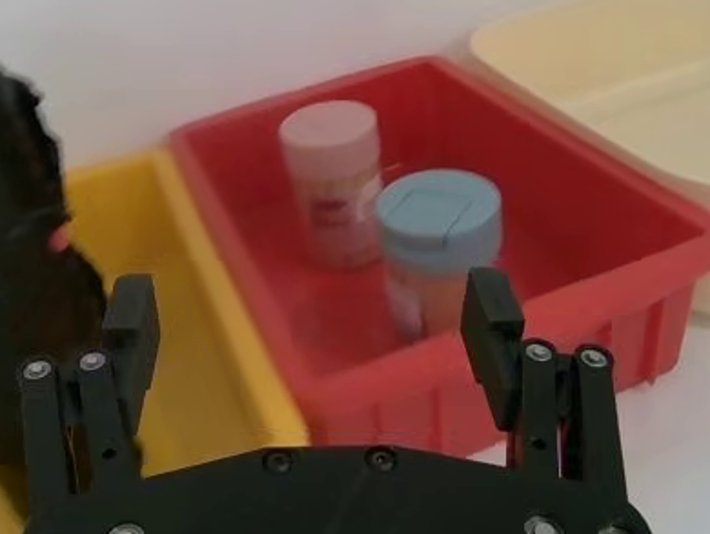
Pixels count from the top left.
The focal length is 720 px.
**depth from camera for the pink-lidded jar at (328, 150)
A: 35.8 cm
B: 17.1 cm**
A

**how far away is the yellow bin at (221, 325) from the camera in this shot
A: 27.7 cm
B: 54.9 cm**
A

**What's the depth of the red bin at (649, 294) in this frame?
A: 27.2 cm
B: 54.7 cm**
A

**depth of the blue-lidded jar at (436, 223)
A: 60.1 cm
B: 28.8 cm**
B

